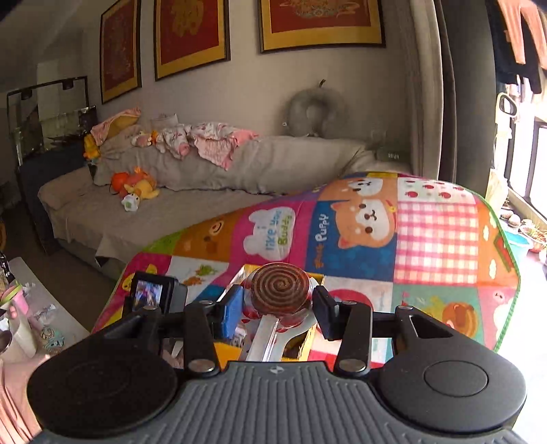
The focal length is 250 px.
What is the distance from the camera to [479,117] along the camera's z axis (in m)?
0.69

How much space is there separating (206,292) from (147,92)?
1.89 meters

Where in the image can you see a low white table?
[30,307]

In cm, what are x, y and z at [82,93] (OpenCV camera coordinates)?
(-214.2, -149.7, 186.7)

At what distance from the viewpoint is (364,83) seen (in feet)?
3.60

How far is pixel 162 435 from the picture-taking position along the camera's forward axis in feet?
0.10

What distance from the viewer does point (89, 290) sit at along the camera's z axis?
4.110 ft

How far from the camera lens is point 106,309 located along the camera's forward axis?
1.824ft

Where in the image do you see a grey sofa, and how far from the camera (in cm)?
(171, 205), 129.1 cm

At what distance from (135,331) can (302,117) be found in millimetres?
1323

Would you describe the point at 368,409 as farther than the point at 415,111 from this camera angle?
No

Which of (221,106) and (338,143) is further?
(221,106)

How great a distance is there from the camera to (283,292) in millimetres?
128

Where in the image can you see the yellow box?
[304, 345]

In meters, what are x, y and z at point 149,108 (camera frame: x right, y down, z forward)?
(-1.034, -0.979, 1.695)

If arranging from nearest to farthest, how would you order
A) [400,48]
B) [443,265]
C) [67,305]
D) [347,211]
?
[443,265]
[347,211]
[400,48]
[67,305]

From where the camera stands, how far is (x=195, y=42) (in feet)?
4.30

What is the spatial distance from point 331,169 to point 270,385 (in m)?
1.14

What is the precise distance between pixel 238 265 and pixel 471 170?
0.95m

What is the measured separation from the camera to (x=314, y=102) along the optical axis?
119.7cm

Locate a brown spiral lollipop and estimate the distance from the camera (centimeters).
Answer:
(278, 288), 13.0 centimeters
